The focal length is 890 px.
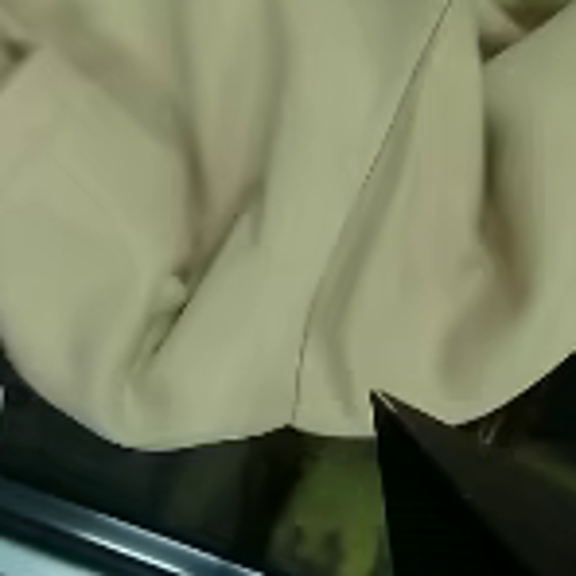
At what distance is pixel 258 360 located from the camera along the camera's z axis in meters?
0.310

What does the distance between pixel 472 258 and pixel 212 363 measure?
10.3 centimetres

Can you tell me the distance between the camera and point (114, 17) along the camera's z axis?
30.9 centimetres

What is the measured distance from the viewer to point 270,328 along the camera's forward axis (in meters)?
0.310

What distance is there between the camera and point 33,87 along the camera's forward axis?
300mm

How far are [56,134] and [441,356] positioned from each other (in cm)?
15.7

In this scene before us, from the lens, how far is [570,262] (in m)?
0.327

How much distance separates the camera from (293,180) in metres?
0.311

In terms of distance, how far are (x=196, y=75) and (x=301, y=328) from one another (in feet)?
0.315

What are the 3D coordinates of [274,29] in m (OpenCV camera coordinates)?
(-0.005, -0.088, 0.309)

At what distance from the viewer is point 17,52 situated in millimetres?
307

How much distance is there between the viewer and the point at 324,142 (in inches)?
12.26

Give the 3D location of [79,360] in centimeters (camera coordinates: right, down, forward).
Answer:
(-7.2, 2.5, 30.4)

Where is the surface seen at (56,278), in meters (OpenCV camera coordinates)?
(-0.080, -0.004, 0.303)

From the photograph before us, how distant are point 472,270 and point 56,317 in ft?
0.494

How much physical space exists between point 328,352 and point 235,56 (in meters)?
0.108

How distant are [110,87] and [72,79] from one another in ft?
0.045

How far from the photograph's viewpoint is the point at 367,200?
32.0 cm
